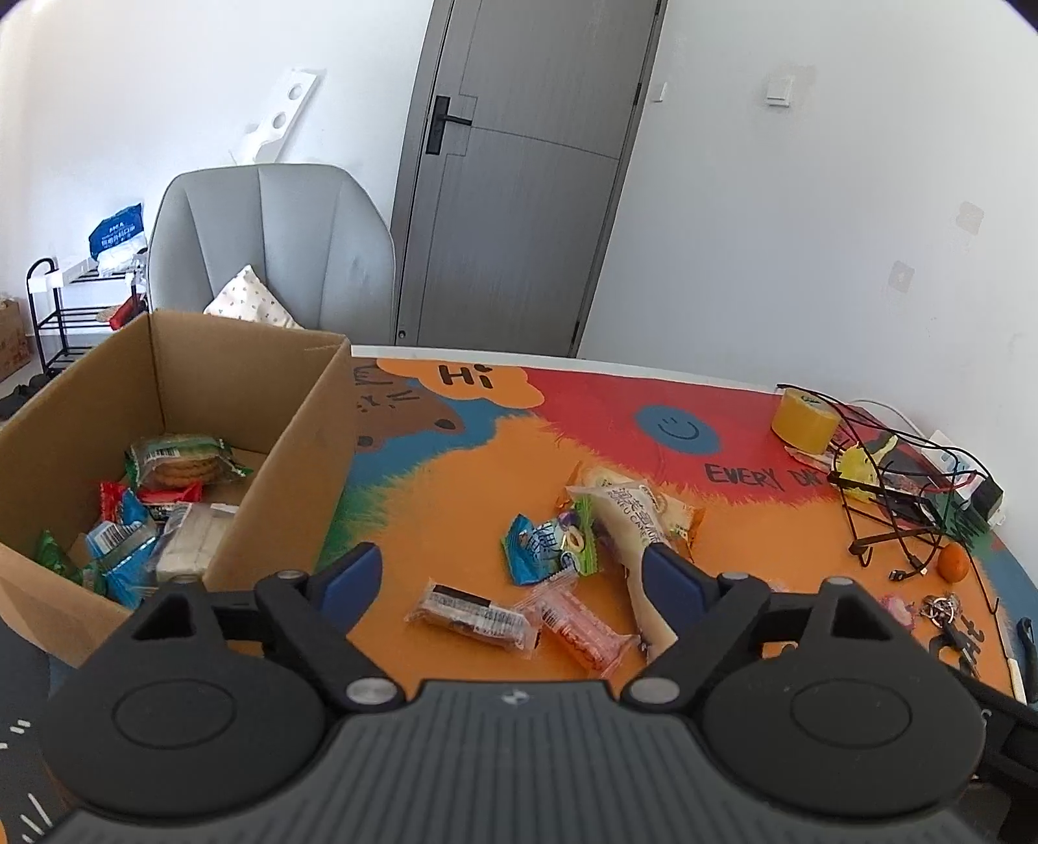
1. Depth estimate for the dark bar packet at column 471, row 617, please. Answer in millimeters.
222 mm
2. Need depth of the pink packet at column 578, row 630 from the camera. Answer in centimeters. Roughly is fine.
22 cm
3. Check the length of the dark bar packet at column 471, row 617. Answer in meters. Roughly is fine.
0.06 m
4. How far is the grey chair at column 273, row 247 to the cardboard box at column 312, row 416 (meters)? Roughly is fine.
0.72 m
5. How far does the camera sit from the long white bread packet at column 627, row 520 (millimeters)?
265 mm
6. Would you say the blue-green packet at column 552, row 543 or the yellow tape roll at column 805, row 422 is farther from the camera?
the yellow tape roll
